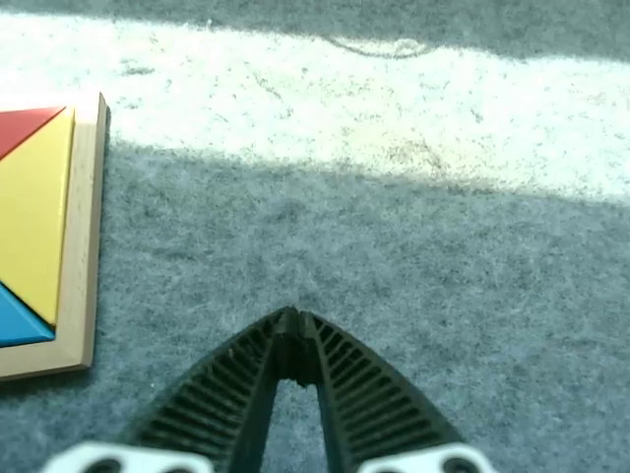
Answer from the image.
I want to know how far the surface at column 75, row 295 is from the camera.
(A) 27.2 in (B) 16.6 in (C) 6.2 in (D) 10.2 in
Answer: (C)
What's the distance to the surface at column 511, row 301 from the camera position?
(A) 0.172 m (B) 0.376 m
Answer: (A)
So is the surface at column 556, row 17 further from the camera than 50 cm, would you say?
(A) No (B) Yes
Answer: (A)
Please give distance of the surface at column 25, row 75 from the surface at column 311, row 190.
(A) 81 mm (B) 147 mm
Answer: (B)
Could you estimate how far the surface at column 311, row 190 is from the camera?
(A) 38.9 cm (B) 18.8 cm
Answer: (B)
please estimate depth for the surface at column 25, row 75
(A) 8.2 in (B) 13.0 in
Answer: (A)
